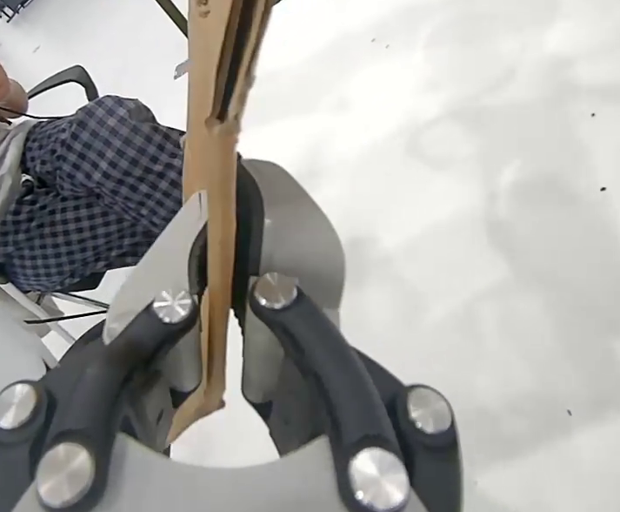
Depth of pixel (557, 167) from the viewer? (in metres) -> 0.275 metres
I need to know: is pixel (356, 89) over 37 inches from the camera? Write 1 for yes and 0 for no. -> 0
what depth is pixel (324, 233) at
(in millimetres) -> 105 millimetres
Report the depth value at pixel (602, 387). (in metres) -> 0.226 metres
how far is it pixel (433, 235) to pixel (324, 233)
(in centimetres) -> 21.0 centimetres
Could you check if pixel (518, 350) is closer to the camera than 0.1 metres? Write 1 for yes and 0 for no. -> 0
